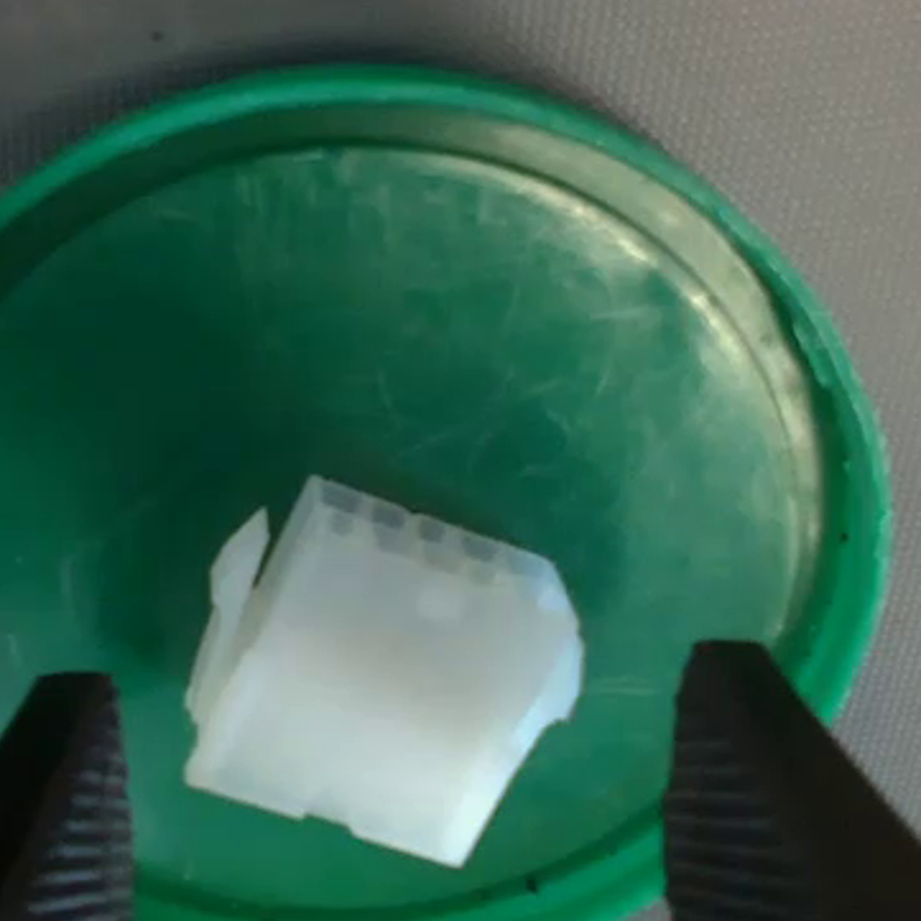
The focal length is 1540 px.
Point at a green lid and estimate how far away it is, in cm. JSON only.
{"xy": [376, 297], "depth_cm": 12.1}
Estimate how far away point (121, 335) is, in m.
0.122
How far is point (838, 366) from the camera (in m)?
0.123
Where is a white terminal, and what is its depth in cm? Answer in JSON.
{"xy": [386, 669], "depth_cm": 12.3}
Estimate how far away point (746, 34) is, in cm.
11.7
